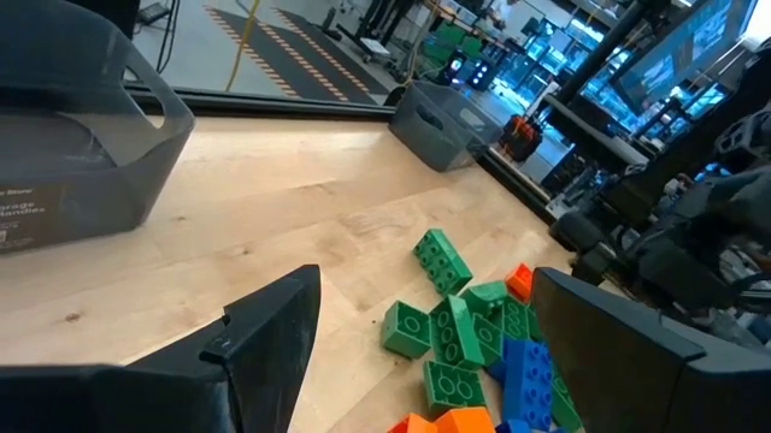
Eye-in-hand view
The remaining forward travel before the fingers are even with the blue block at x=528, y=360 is 6.4 in.
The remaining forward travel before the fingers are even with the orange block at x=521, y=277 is 12.2 in.
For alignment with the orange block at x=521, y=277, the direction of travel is right.
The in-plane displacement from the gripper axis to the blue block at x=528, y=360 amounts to 4.0 in right and 6.3 in down.
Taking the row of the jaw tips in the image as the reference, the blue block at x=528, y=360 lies below it.
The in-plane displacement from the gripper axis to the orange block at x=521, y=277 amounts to 5.6 in right and 6.4 in down.
